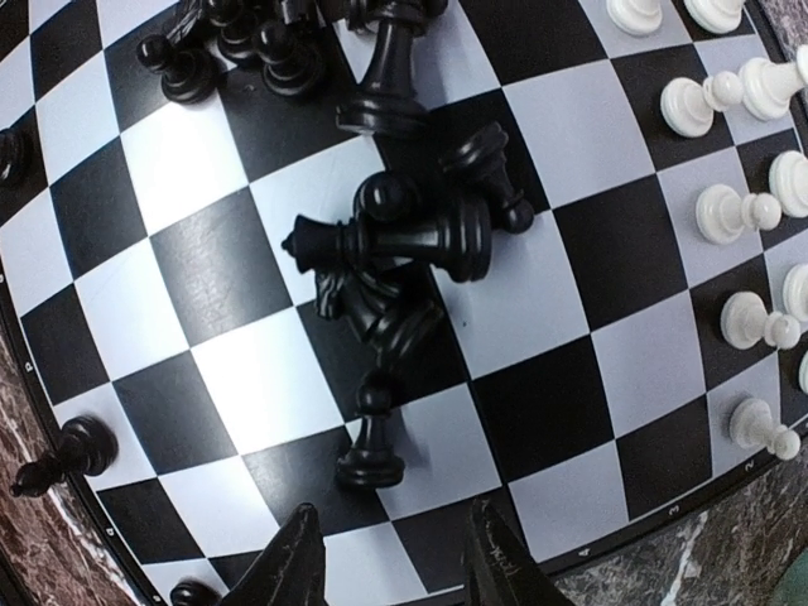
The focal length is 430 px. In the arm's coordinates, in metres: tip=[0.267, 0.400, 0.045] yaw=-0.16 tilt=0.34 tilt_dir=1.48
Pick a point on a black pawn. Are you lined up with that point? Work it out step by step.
Black pawn: pixel (190, 72)
Where the gripper would land: (395, 495)
Gap right in the picture ≈ -0.049 m
Gap up in the picture ≈ 0.109 m
Picture right, in the arm's axes = (cos(yaw), sin(yaw)) = (cos(-0.16), sin(-0.16)) = (0.987, -0.159)
Picture up, in the arm's axes = (-sin(yaw), cos(yaw)) = (0.159, 0.987)
Move = gap right × picture right + gap up × picture up = -0.049 × (0.987, -0.159) + 0.109 × (0.159, 0.987) = (-0.031, 0.115) m
Target = tip + move = (0.267, 0.400) + (-0.031, 0.115) = (0.236, 0.515) m
Length of the move = √((-0.031)² + 0.115²) = 0.119 m
Lined up (within 0.02 m)? 0.119 ≥ 0.02, so no
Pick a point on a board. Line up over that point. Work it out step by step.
Board: pixel (571, 397)
Where the gripper would land: (395, 495)
Gap right in the picture ≈ 0.044 m
Gap up in the picture ≈ 0.026 m
Picture right, in the arm's axes = (cos(yaw), sin(yaw)) = (cos(-0.16), sin(-0.16)) = (0.987, -0.159)
Picture up, in the arm's axes = (-sin(yaw), cos(yaw)) = (0.159, 0.987)
Move = gap right × picture right + gap up × picture up = 0.044 × (0.987, -0.159) + 0.026 × (0.159, 0.987) = (0.048, 0.019) m
Target = tip + move = (0.267, 0.400) + (0.048, 0.019) = (0.315, 0.419) m
Length of the move = √(0.048² + 0.019²) = 0.052 m
Lined up before the move (within 0.02 m)? 0.052 ≥ 0.02, so no
